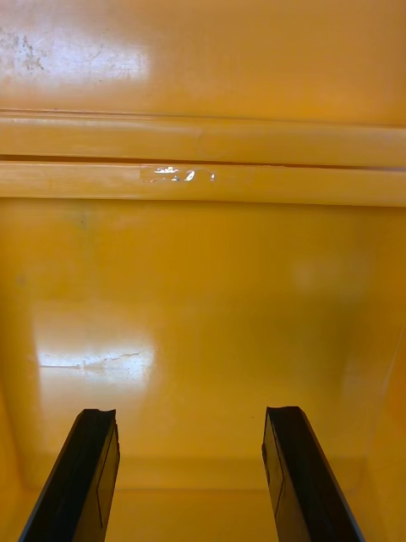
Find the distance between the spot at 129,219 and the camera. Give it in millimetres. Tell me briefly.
Relative to the camera, the spot at 129,219 sits at a depth of 210 mm.
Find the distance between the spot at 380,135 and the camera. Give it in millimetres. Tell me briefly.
Relative to the camera, the spot at 380,135 sits at a depth of 132 mm.
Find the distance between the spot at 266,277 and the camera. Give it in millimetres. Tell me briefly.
Relative to the camera, the spot at 266,277 sits at a depth of 224 mm.
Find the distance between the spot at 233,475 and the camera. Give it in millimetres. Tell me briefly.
Relative to the camera, the spot at 233,475 sits at a depth of 290 mm.
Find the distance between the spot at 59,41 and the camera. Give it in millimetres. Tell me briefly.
Relative to the camera, the spot at 59,41 sits at a depth of 176 mm.
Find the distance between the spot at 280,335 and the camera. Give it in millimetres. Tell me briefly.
Relative to the camera, the spot at 280,335 sits at a depth of 240 mm.
